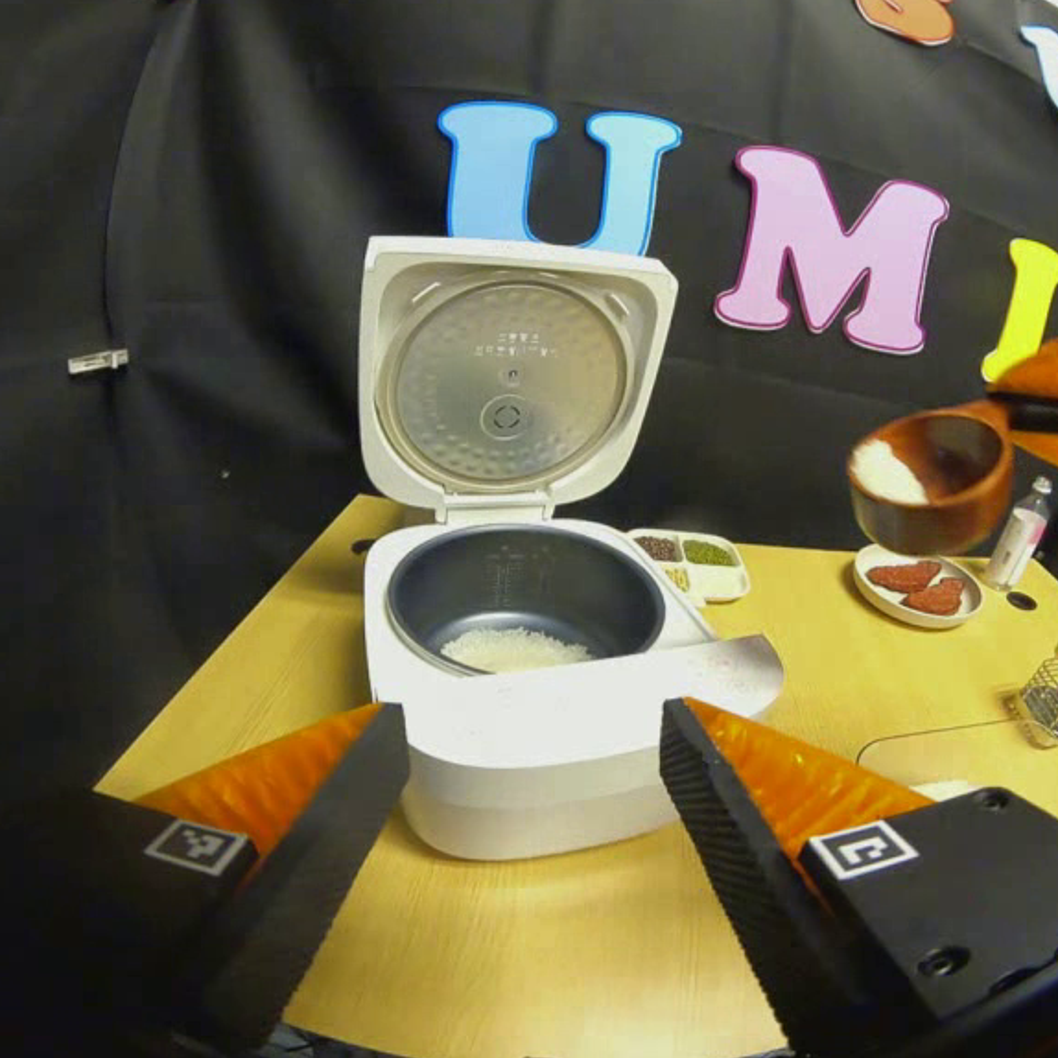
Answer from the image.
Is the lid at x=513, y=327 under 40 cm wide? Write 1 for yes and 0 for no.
1
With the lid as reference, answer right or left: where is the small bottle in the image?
right
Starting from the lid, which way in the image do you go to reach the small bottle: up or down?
down
